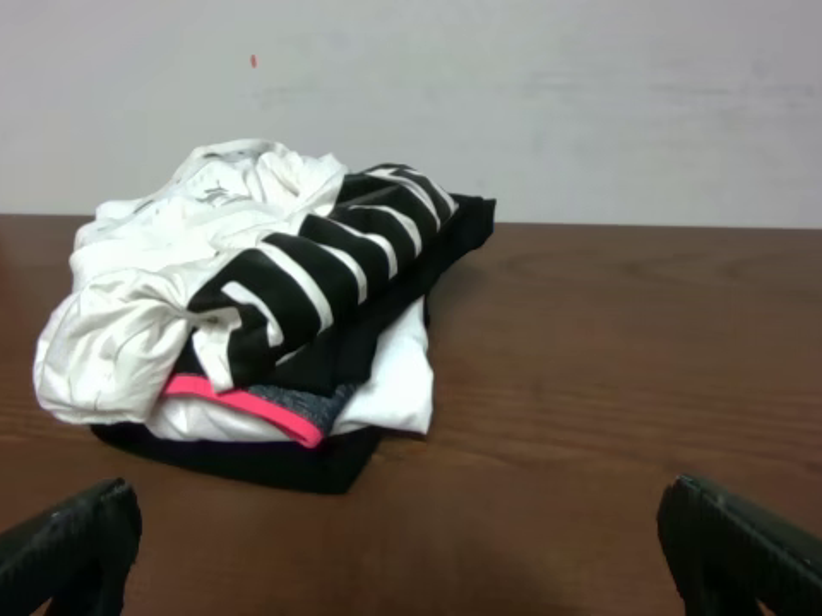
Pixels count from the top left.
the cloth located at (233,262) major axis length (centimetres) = 23.9
